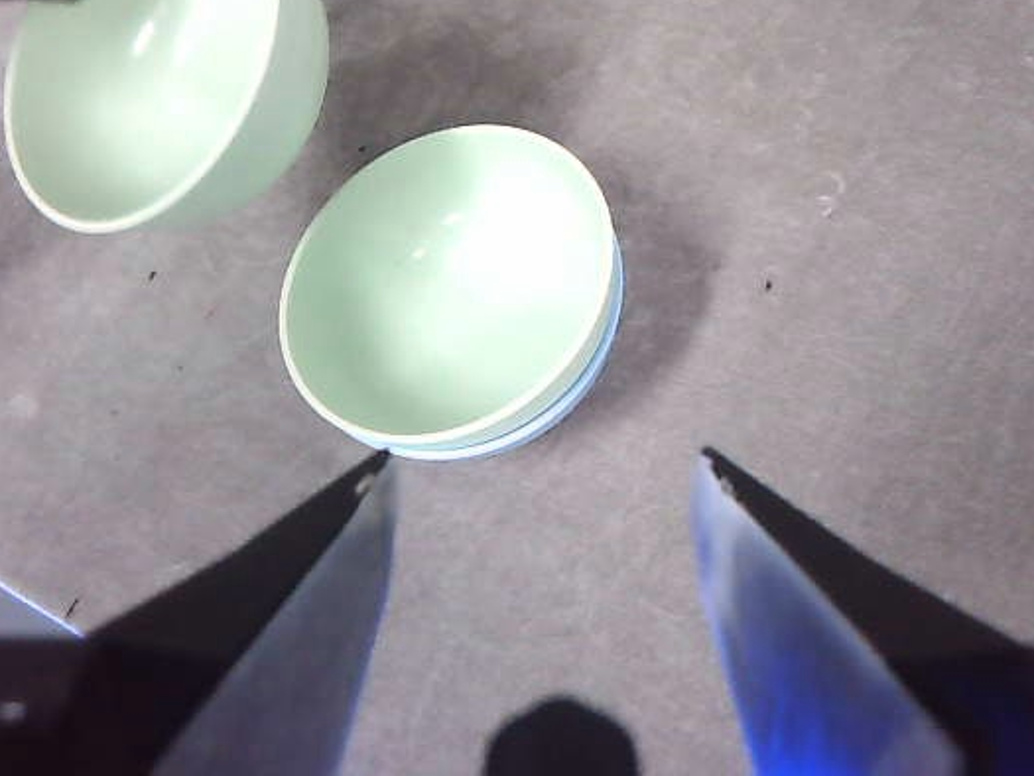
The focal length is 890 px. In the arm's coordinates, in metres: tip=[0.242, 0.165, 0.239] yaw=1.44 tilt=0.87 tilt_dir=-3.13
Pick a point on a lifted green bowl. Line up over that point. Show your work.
Lifted green bowl: pixel (158, 38)
Going straight down, the gripper lands at: (642, 654)
Gap right in the image ~ -0.190 m
Gap up in the image ~ 0.237 m
Image right, in the arm's axes = (cos(yaw), sin(yaw)) = (cos(1.44), sin(1.44)) = (0.130, 0.991)
Image up, in the arm's axes = (-sin(yaw), cos(yaw)) = (-0.991, 0.130)
Move = gap right * image right + gap up * image up = -0.190 * (0.130, 0.991) + 0.237 * (-0.991, 0.130) = (-0.260, -0.157) m
Target = tip + move = (0.242, 0.165) + (-0.260, -0.157) = (-0.018, 0.008) m
Length of the move = sqrt((-0.260)**2 + (-0.157)**2) = 0.304 m
Already lined up (within 0.02 m)? 0.304 >= 0.02, so no
